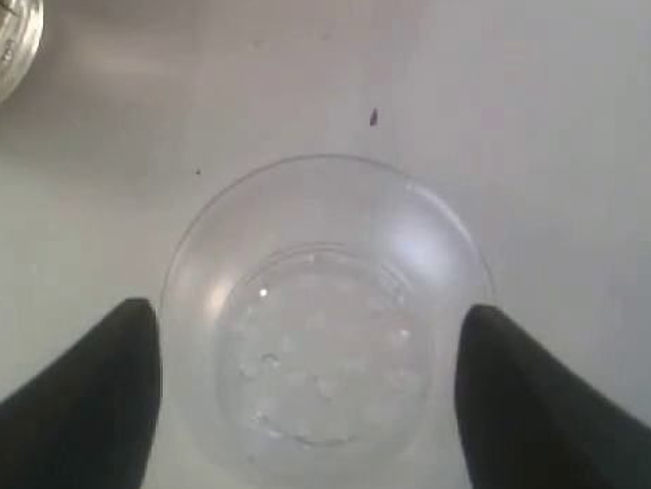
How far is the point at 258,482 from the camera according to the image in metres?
0.20

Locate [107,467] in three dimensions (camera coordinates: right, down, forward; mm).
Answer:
(-30, 30, 96)

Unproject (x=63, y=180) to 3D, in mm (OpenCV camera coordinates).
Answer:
(-76, -19, 196)

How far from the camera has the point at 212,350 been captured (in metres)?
0.20

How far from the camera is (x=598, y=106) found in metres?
0.19

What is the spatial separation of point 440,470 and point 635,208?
0.293 feet

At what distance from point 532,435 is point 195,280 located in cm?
12.3

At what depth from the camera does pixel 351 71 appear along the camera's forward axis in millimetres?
194

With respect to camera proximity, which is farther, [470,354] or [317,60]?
[317,60]

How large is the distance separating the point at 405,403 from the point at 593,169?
8.3 cm

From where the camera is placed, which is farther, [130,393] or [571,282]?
[571,282]

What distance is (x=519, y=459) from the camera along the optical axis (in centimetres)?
9.5

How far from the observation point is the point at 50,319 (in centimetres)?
19.6

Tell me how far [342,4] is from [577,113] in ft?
0.24

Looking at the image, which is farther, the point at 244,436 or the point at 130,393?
the point at 244,436

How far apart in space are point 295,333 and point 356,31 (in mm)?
88

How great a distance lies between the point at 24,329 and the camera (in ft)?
0.65

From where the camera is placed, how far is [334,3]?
19.3 centimetres

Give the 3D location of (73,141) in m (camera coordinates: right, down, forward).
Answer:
(-0.073, -0.030, 0.196)

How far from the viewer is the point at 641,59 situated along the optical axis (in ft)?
0.63

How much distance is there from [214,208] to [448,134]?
0.228 ft
